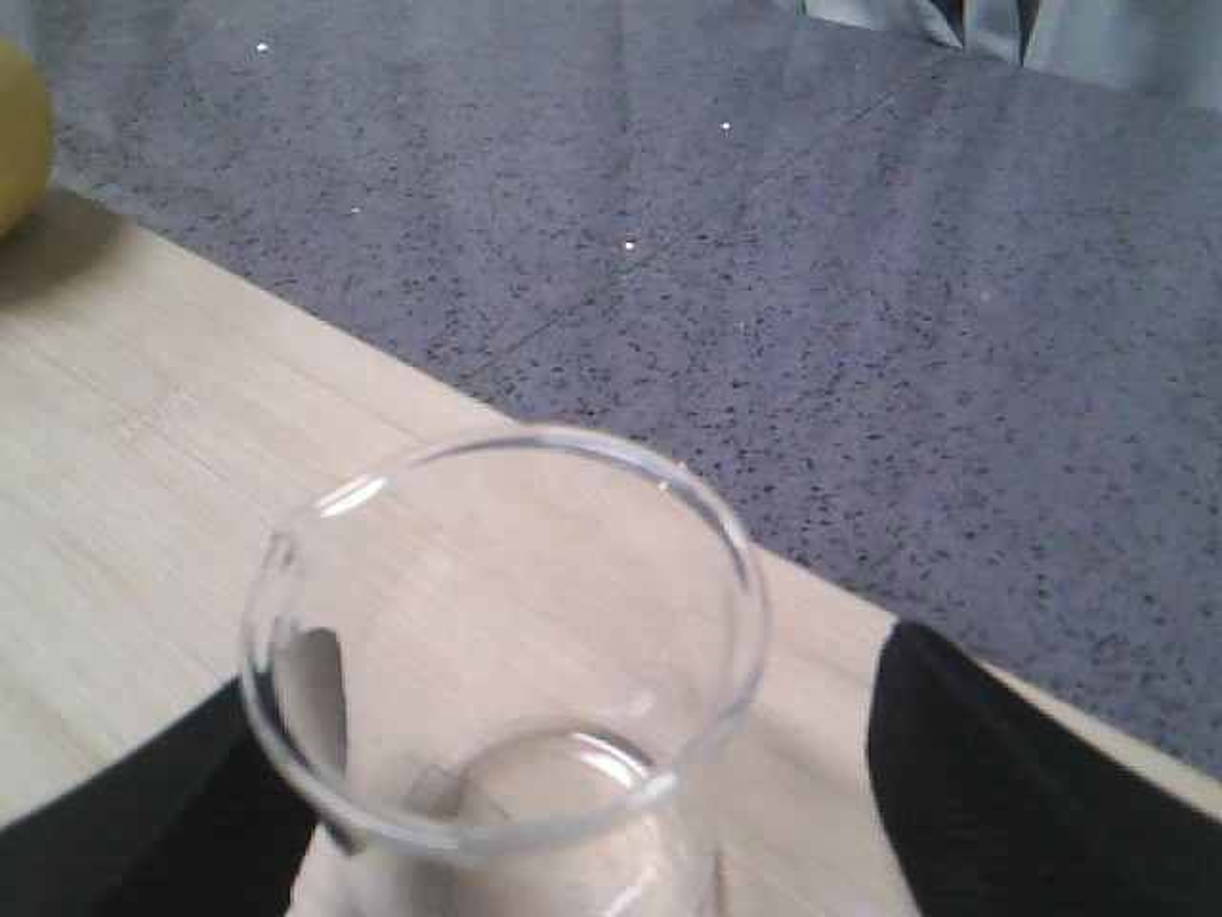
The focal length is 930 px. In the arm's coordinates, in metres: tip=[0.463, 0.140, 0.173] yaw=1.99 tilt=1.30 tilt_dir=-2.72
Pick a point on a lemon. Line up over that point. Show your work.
Lemon: pixel (27, 128)
Spot straight below the gripper: (628, 819)
Offset right in the picture ~ -0.143 m
Offset up in the picture ~ 0.161 m
Picture right, in the arm's axes = (cos(yaw), sin(yaw)) = (cos(1.99), sin(1.99)) = (-0.407, 0.913)
Picture up, in the arm's axes = (-sin(yaw), cos(yaw)) = (-0.913, -0.407)
Move = offset right * picture right + offset up * picture up = -0.143 * (-0.407, 0.913) + 0.161 * (-0.913, -0.407) = (-0.089, -0.196) m
New position = tip + move = (0.463, 0.140) + (-0.089, -0.196) = (0.374, -0.056) m
Distance to move = sqrt((-0.089)**2 + (-0.196)**2) = 0.215 m
Lined up before moving (within 0.02 m)? 0.215 >= 0.02, so no
